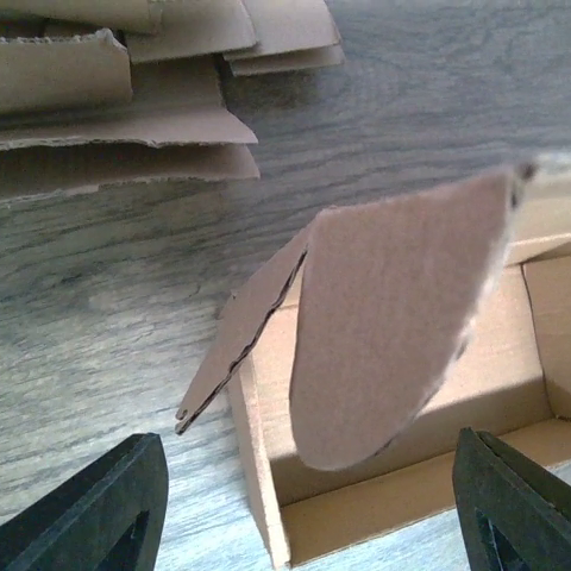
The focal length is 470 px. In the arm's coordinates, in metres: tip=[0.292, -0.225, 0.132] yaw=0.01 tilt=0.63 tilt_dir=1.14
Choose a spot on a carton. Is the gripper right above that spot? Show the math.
Carton: pixel (543, 380)
Going straight down, the gripper lands at: (247, 413)
Error right in the image ≈ 0.177 m
Error up in the image ≈ 0.004 m
Image right, in the arm's axes = (cos(yaw), sin(yaw)) = (cos(0.01), sin(0.01)) = (1.000, 0.010)
Image up, in the arm's axes = (-sin(yaw), cos(yaw)) = (-0.010, 1.000)
Move = error right * image right + error up * image up = 0.177 * (1.000, 0.010) + 0.004 * (-0.010, 1.000) = (0.177, 0.006) m
New position = tip + move = (0.292, -0.225) + (0.177, 0.006) = (0.469, -0.219) m
Distance to move = sqrt(0.177^2 + 0.006^2) = 0.177 m
Lined up (within 0.02 m)? 0.177 >= 0.02, so no
